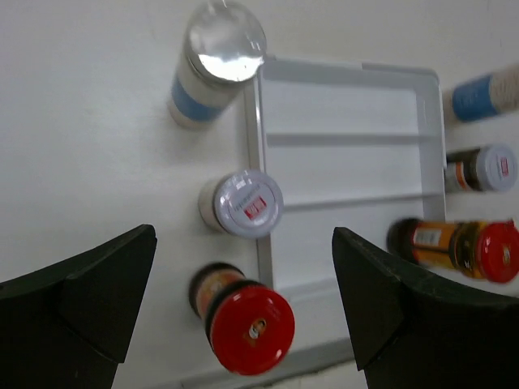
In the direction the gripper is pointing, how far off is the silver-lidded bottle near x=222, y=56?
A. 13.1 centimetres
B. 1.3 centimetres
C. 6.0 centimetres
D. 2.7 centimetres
A. 13.1 centimetres
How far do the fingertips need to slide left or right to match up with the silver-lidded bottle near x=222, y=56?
Left: 1.7 centimetres.
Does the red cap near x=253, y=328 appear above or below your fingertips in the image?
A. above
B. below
B. below
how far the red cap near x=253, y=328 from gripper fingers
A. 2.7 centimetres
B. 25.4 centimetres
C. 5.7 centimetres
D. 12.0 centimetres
D. 12.0 centimetres
